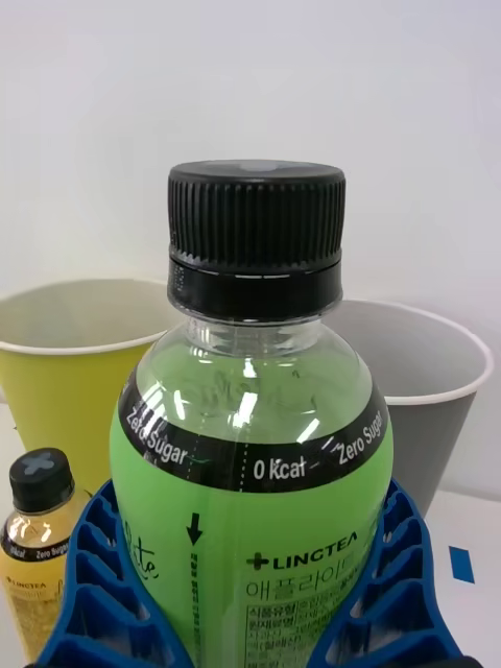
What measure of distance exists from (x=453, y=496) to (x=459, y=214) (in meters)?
0.327

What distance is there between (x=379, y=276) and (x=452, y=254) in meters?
0.070

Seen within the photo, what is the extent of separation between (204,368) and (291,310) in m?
0.031

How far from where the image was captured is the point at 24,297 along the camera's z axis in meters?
0.436

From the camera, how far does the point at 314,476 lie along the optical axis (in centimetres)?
11.3

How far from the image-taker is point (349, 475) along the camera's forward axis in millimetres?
118

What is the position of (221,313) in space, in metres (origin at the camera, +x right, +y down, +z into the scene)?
(-0.008, -0.006, 0.115)

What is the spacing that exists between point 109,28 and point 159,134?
0.104 meters

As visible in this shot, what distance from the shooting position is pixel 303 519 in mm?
113

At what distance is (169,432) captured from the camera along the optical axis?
118 mm

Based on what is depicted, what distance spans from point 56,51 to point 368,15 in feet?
1.014

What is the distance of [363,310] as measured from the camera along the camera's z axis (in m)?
0.429

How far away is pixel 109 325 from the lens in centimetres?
49.7

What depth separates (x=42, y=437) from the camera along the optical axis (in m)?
0.354

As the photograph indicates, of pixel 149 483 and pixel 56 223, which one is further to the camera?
pixel 56 223

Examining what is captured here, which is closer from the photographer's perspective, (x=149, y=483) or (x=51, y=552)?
(x=149, y=483)

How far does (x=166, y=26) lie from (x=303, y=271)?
0.396 m

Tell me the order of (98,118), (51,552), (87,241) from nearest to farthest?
(51,552), (98,118), (87,241)

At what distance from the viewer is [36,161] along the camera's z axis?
470 mm

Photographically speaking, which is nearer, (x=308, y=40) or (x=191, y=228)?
(x=191, y=228)

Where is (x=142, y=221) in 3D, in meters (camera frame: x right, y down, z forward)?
(-0.121, -0.129, 0.465)

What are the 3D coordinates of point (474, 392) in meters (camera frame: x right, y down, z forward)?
(0.152, 0.039, 0.273)

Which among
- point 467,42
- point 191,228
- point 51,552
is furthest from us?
point 467,42
